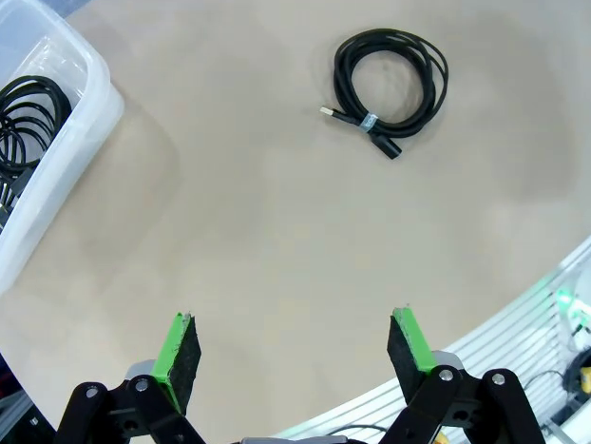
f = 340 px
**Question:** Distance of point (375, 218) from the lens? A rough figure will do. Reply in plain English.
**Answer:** Point (375, 218) lies at roughly 37 centimeters from the camera.

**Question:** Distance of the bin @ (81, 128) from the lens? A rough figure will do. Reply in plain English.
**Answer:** The bin @ (81, 128) lies at roughly 24 centimeters from the camera.

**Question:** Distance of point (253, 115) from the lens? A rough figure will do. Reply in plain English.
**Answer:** Point (253, 115) lies at roughly 35 centimeters from the camera.

